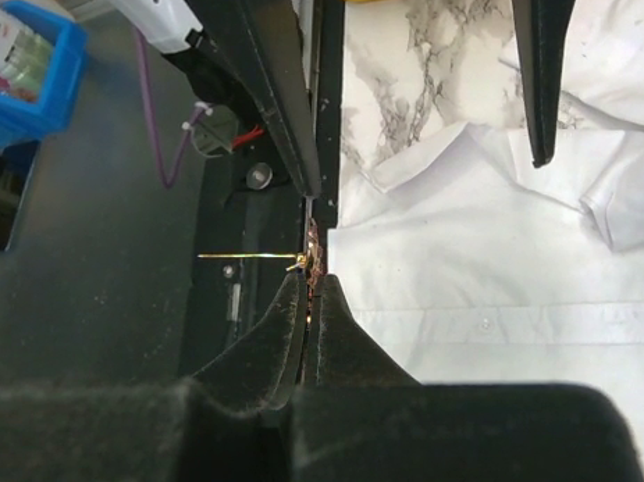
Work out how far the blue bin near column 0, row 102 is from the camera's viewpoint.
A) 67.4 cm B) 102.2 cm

A

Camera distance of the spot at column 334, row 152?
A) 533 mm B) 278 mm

A

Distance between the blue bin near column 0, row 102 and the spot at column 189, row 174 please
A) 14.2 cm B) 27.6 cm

B

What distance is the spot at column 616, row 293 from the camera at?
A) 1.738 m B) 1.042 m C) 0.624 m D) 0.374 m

D

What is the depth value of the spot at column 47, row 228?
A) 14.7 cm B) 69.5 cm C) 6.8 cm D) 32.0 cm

B

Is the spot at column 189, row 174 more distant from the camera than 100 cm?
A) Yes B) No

B

